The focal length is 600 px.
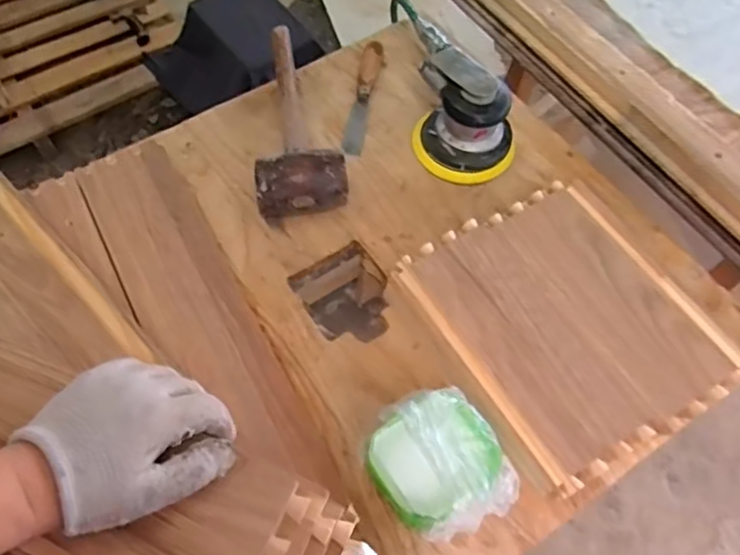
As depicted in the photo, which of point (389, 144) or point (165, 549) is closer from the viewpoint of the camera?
point (165, 549)

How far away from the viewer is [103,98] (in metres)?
1.53

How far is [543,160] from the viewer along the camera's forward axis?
70.0cm

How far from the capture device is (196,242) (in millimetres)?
581

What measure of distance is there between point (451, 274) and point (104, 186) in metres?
0.37

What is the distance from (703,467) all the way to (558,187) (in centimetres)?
95.9

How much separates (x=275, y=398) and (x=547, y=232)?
0.31m

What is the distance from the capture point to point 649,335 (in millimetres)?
564

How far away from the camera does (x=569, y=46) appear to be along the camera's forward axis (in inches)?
27.42

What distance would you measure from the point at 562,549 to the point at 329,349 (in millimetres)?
829

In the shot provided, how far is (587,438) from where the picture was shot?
0.52m

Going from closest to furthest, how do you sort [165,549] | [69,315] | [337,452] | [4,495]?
1. [4,495]
2. [165,549]
3. [69,315]
4. [337,452]

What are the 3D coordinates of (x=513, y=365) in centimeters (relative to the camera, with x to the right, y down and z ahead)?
(12.8, 7.9, 55.0)

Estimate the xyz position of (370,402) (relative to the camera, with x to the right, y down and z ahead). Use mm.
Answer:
(-1, 117, 563)

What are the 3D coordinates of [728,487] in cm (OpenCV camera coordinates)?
(73.3, 43.0, 128.6)

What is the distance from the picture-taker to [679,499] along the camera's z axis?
1.27 metres

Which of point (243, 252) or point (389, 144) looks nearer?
point (243, 252)

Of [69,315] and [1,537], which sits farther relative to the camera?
[69,315]

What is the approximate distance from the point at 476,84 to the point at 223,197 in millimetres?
295

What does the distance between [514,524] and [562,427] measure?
0.300 feet

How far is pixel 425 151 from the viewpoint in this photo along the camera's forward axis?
0.70 meters

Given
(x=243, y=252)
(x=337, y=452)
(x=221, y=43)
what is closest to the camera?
(x=337, y=452)

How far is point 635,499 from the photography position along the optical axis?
1.26 meters
